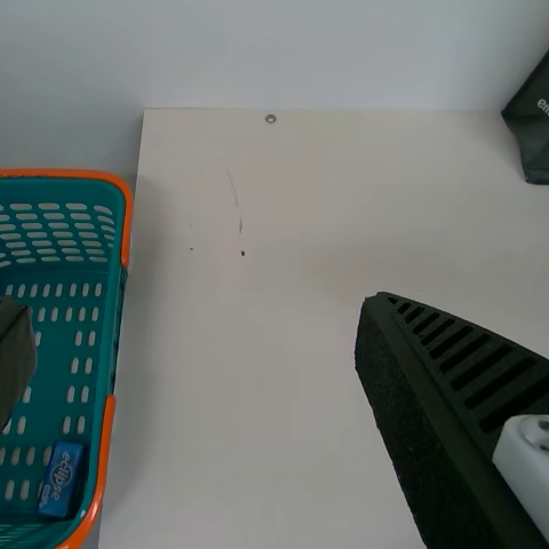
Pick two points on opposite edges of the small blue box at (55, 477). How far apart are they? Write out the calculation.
Actual size ≈ 4.0 cm
Edge pixels: (44, 475), (77, 482)
Apparent size = √((77 - 44)² + (482 - 475)²) = 34 px
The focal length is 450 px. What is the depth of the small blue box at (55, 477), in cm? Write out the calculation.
Depth = focal length × actual size / apparent size = 450 × 4.0 / 34 = 52.9 cm
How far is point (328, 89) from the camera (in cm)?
58.0
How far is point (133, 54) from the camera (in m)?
0.534
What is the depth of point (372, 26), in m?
0.504
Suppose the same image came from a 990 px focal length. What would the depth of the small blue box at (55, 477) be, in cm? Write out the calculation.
Depth = focal length × actual size / apparent size = 990 × 4.0 / 34 = 116.5 cm
